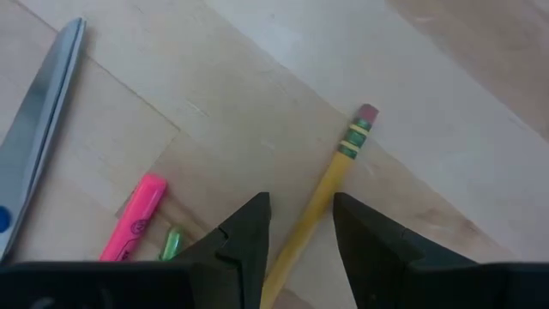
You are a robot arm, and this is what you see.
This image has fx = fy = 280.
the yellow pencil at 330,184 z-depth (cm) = 10.7
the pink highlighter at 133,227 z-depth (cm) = 10.3
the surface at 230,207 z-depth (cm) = 10.7
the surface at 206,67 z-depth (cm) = 10.3
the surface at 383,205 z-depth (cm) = 10.9
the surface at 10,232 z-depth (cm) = 10.3
